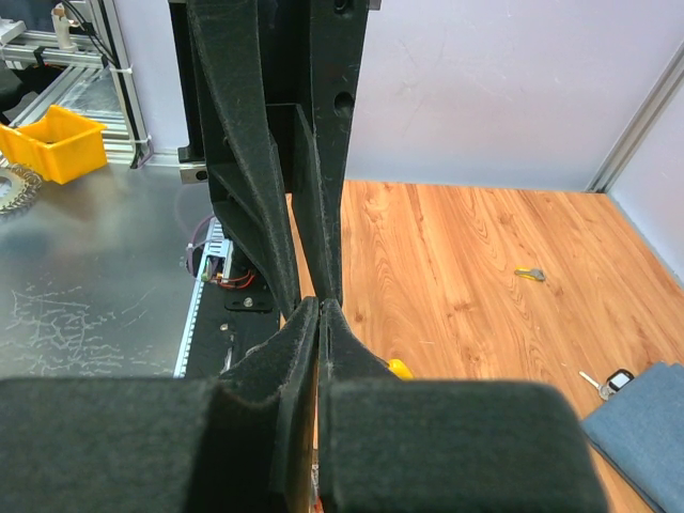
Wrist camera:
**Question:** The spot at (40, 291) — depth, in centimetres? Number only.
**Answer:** 59

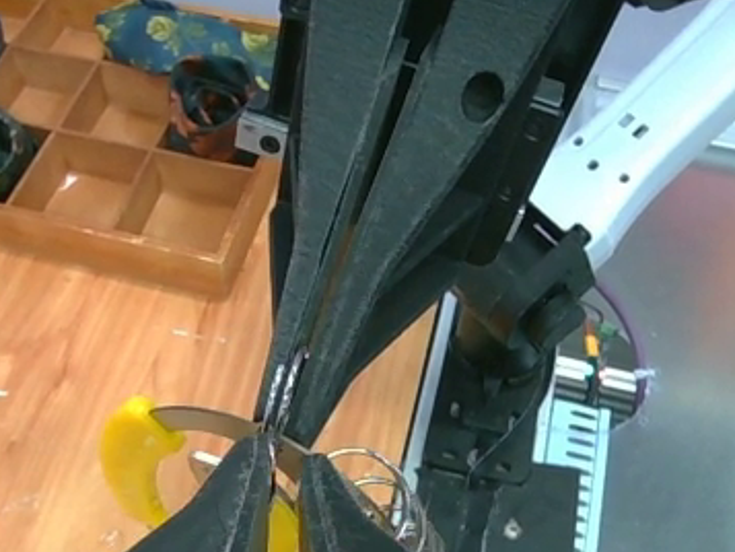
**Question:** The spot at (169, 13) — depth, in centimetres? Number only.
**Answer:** 69

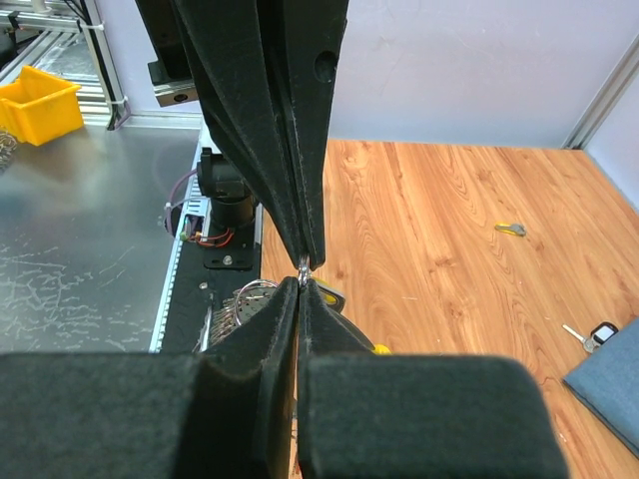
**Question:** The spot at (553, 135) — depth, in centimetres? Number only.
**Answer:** 90

